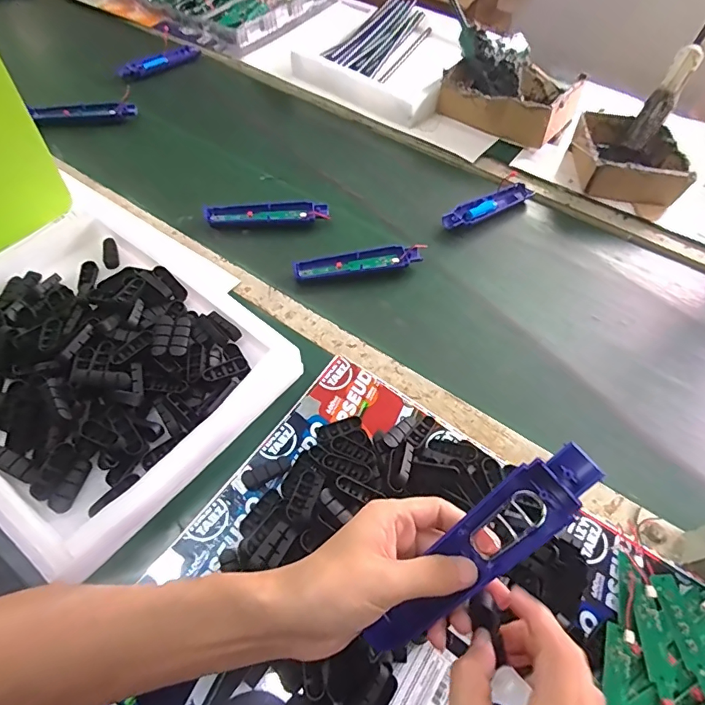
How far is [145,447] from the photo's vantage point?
433 mm

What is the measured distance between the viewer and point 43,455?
41.7 centimetres

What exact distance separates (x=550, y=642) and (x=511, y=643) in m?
0.051

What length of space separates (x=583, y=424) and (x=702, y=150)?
0.704m

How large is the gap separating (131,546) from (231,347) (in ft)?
0.696

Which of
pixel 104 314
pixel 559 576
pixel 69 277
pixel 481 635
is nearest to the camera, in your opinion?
pixel 481 635

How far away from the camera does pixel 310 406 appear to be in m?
0.490

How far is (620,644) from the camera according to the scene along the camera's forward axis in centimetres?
36.8

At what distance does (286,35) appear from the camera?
1040 mm

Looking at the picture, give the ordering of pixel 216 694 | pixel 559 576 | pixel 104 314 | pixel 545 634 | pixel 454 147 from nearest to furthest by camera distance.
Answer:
pixel 545 634 → pixel 216 694 → pixel 559 576 → pixel 104 314 → pixel 454 147

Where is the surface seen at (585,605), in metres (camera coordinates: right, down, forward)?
(0.201, 0.218, 0.400)

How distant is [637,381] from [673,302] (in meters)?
0.148

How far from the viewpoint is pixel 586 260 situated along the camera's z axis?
0.669m

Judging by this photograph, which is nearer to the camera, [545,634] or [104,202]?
[545,634]

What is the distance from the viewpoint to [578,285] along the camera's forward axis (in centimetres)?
63.8

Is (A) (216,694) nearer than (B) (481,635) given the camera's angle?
No

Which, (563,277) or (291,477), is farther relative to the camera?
(563,277)

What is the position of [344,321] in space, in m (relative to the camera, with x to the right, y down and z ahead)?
(-0.011, -0.040, 0.600)

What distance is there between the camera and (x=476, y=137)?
2.732 ft

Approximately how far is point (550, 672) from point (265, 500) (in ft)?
0.889

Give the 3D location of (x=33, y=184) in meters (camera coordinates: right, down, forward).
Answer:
(-0.389, -0.205, 0.565)

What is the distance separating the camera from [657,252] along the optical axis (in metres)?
0.700

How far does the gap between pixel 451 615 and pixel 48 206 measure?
67.4 centimetres
